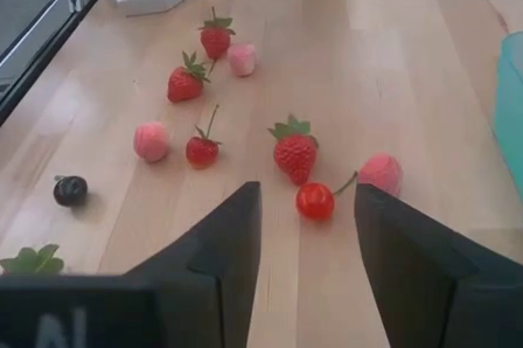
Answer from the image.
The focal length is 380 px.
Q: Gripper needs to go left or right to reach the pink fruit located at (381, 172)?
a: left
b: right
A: b
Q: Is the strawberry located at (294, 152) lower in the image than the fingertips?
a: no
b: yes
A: a
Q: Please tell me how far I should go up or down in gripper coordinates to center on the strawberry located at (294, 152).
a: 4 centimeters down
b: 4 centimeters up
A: a
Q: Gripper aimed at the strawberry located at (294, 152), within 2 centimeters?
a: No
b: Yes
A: a
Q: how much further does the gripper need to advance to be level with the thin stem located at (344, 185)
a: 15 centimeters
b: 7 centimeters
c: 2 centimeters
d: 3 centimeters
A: a
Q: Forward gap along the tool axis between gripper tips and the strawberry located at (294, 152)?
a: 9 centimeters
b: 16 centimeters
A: b
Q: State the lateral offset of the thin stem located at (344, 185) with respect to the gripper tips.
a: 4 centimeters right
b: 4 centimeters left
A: a
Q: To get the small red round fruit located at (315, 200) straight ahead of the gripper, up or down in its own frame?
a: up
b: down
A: b
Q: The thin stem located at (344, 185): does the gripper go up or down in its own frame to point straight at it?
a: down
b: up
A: a
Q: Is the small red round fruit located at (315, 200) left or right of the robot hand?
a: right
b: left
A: a
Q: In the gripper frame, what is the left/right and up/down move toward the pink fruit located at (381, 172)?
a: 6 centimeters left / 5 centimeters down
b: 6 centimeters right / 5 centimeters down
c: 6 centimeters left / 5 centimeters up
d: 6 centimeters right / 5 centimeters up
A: b
